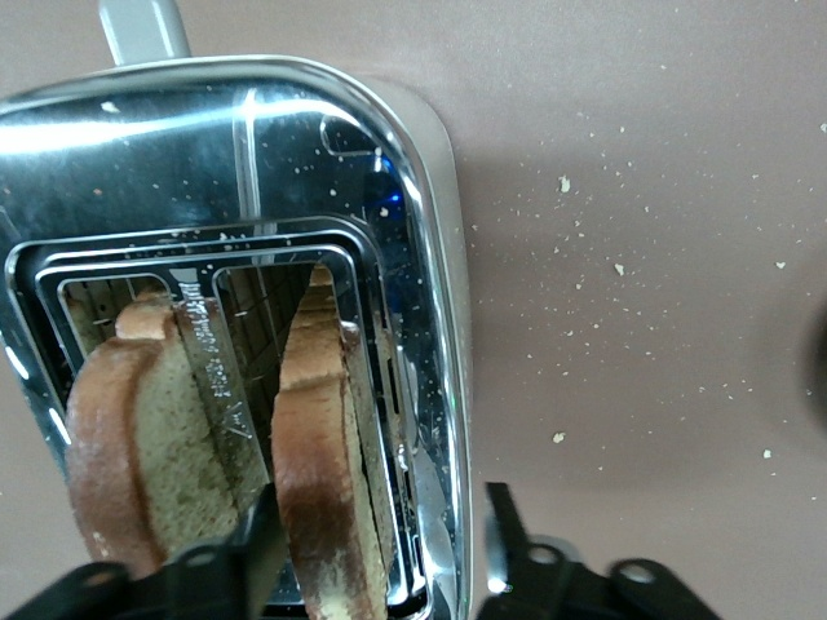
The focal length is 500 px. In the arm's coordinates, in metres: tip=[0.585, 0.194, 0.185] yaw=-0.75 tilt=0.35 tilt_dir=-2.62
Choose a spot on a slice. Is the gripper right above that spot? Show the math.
Slice: pixel (147, 483)
Spot straight below the gripper: (386, 504)
Error right in the image ≈ -0.058 m
Error up in the image ≈ 0.031 m
Image right, in the arm's axes = (cos(yaw), sin(yaw)) = (cos(-0.75), sin(-0.75)) = (0.732, -0.682)
Image up, in the arm's axes = (-sin(yaw), cos(yaw)) = (0.682, 0.732)
Move = error right · image right + error up · image up = -0.058 · (0.732, -0.682) + 0.031 · (0.682, 0.732) = (-0.021, 0.062) m
Target = tip + move = (0.585, 0.194) + (-0.021, 0.062) = (0.564, 0.256) m
Distance to move = √((-0.021)² + 0.062²) = 0.065 m
Lined up (within 0.02 m)? 0.065 ≥ 0.02, so no
